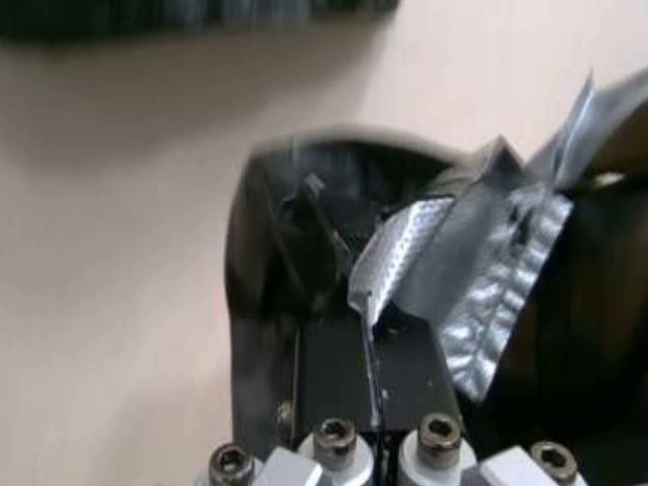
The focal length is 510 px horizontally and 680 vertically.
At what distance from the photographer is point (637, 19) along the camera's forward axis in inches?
22.91

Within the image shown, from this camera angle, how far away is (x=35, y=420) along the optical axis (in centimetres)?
33.7

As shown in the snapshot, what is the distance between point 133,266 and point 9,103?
0.11 m

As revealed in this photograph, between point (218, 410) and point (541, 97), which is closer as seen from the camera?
point (218, 410)

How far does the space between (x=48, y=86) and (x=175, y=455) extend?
0.23m

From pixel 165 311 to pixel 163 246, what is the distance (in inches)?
1.48

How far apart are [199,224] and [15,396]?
0.15 m

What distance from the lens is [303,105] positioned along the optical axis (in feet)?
1.30

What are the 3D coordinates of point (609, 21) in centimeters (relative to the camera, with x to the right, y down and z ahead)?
(30.3, -17.5, 56.0)

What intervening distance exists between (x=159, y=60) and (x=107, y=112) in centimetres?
4.2

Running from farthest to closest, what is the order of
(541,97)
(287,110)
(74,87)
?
(541,97) → (287,110) → (74,87)

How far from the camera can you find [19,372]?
32.5cm

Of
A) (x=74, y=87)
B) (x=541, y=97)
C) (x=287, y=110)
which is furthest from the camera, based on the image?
(x=541, y=97)

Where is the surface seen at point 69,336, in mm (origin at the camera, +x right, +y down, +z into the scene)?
(-174, 48, 338)

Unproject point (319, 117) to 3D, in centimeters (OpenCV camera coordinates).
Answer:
(-0.4, -7.3, 40.7)

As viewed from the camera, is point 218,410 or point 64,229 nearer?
point 64,229

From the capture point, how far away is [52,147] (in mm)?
310

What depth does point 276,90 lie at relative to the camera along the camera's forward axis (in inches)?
15.04

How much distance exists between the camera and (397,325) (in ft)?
0.45

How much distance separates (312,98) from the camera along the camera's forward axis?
399 millimetres

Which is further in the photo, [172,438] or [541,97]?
[541,97]

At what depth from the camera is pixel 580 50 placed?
0.55 meters
